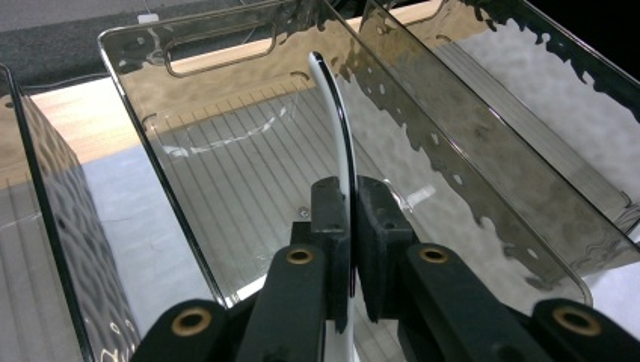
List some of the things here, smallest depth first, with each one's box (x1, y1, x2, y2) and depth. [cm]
- clear plastic bin: [0, 65, 139, 362], 18.3 cm
- clear plastic bin: [359, 0, 640, 276], 19.8 cm
- clear plastic bin: [100, 2, 590, 311], 26.9 cm
- clear plastic bin: [359, 0, 640, 234], 34.7 cm

